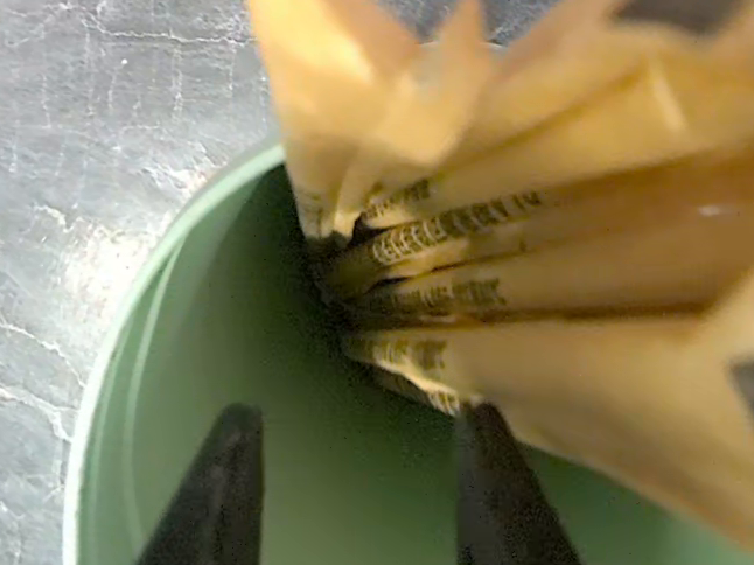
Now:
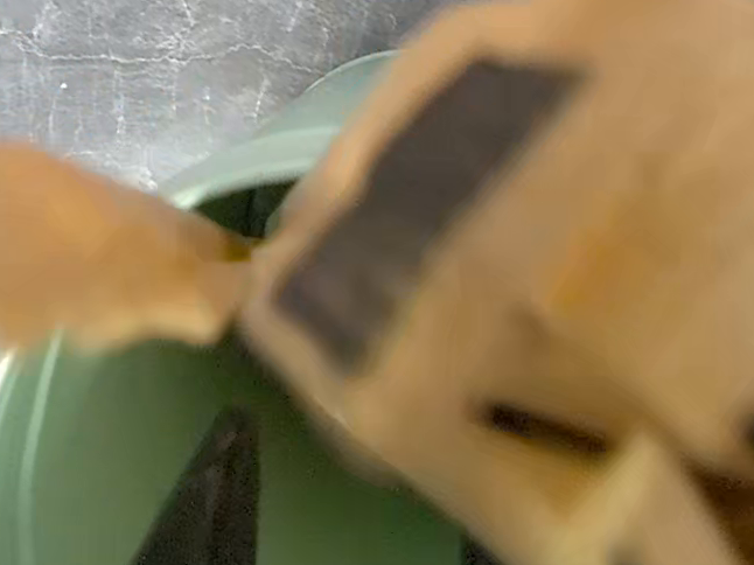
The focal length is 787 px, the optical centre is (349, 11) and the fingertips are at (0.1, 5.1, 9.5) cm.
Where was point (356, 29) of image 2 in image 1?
[411, 19]
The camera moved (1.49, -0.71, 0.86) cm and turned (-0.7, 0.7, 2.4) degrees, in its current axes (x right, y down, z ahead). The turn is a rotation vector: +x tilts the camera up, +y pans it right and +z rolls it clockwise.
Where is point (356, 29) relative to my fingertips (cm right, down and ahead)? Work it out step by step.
Same point in image 1: (411, 19)
Lens distortion: small
Corrected for the turn = (411, 19) rotated by (0.7, -0.7, -2.4) degrees = (401, 7)
Parallax in x = 401 - 356 = 45 px
Pixels from centre = 401 - 349 = 52 px
Depth = (focal length * move right - pixels from centre * move ahead) / parallax = (787 * 1.49 - 52 * 0.86) / 45 = (1172.63 - 44.72) / 45 = 1127.91 / 45 = 25.1 cm
Right of the camera = (x - centre x) * depth / focal length = (356 - 349) * 25.1 / 787 = 0.2 cm
Down from the camera = (y - centre y) * depth / focal length = (29 - 11) * 25.1 / 787 = 0.6 cm
From the fingertips = (right, down, depth) - fingertips = (0.2, 0.6, 25.1) - (0.1, 5.1, 9.5) = (0.1, -4.5, 15.6) cm
Is that point where the fingertips would close? no
